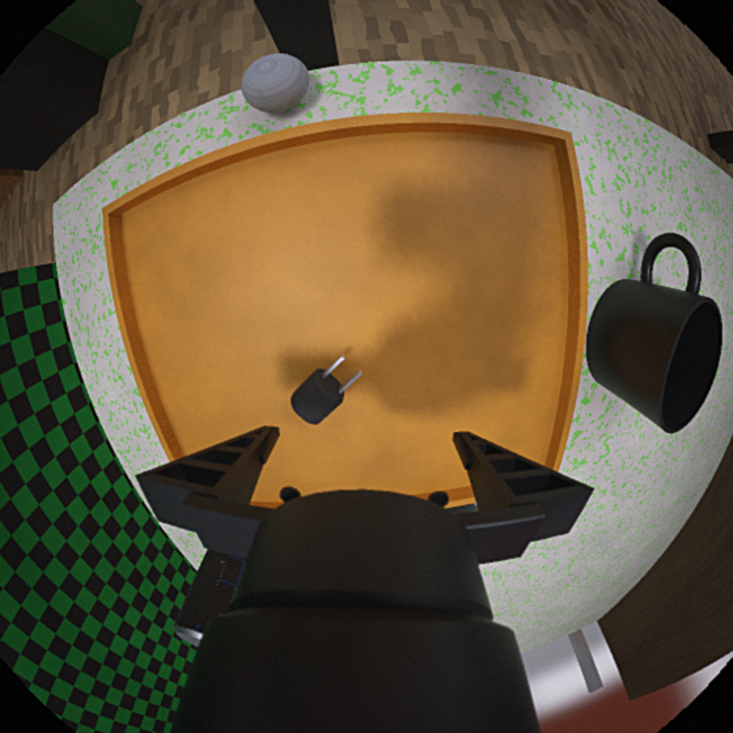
depth of the surface at (130,504) ... 40.5 centimeters.
the surface at (611,255) vs the mug near (649,337) nearer camera ... The mug near (649,337).
farthest of the charger near (320,394) and the surface at (420,424) ... The surface at (420,424).
estimated depth of the ball near (275,83) ... 8.8 centimeters.
distance between the tray near (368,278) and the ball near (275,83) ... 12.0 centimeters.
the charger near (320,394)–the mug near (649,337) distance ... 19.0 centimeters.
